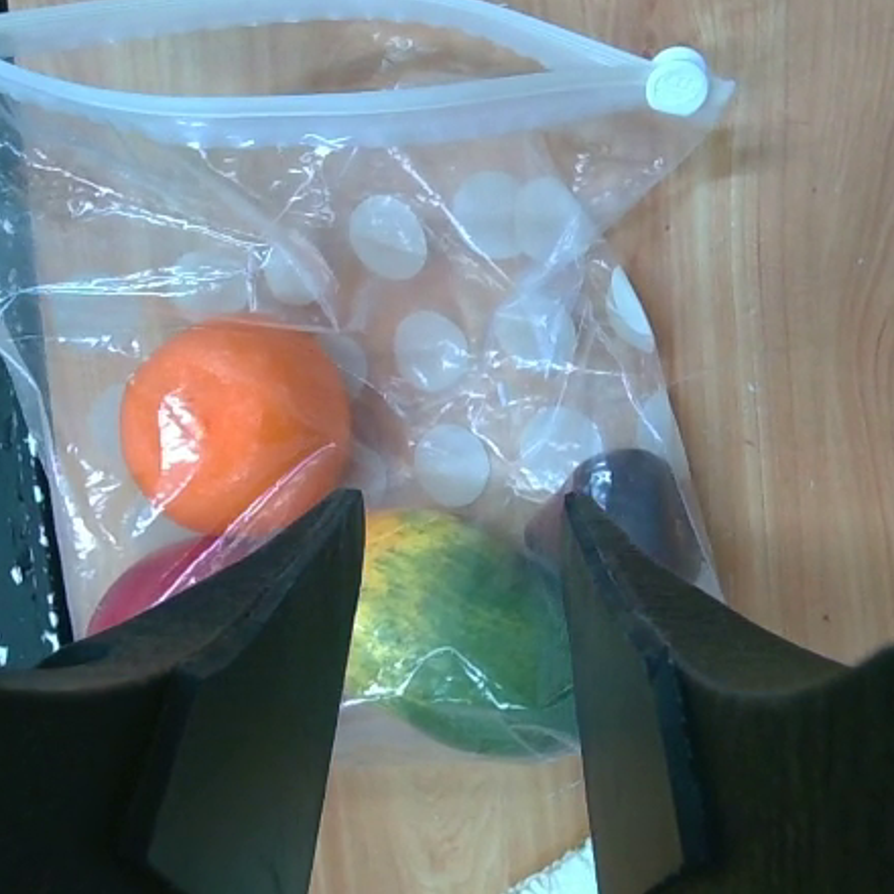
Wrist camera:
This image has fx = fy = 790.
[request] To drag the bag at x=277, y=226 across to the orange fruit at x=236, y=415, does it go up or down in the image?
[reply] down
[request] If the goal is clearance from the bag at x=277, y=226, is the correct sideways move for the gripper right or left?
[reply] right
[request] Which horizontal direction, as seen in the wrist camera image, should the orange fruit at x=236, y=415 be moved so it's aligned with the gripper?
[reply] right
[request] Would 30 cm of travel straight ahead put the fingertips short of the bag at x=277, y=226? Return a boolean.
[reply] False
